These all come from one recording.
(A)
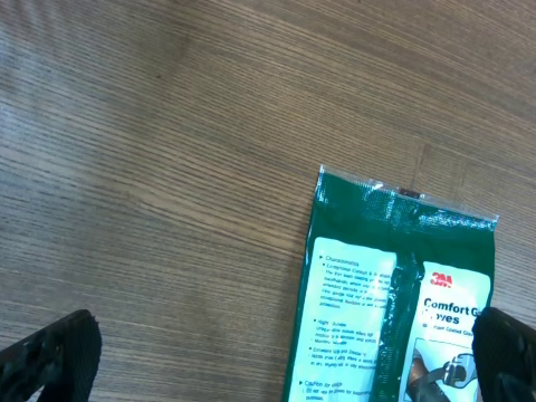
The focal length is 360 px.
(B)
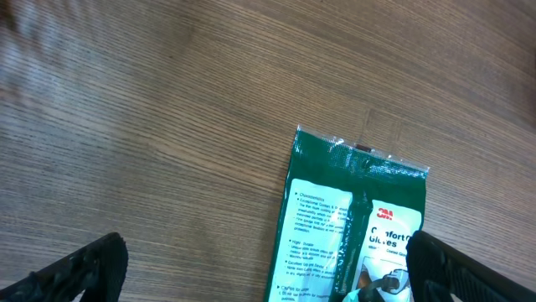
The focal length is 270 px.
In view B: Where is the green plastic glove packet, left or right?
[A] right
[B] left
A

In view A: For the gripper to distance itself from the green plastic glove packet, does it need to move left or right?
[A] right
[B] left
B

